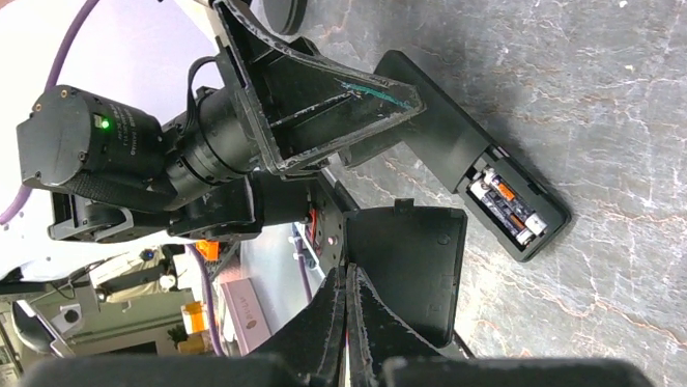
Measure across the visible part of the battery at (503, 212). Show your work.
Actual size ~ 4.4 cm
Edges: (475, 182), (529, 241)
Size in pixels = sqrt((529 - 475)**2 + (241 - 182)**2) = 80 px
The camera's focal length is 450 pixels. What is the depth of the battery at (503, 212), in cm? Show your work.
Distance = focal length * actual size / size in pixels = 450 * 4.4 / 80 = 24.8 cm
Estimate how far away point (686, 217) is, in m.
0.174
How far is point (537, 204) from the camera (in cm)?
22.7
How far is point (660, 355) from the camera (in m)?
0.191
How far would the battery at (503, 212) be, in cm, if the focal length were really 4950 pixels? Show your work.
Distance = focal length * actual size / size in pixels = 4950 * 4.4 / 80 = 272.2 cm
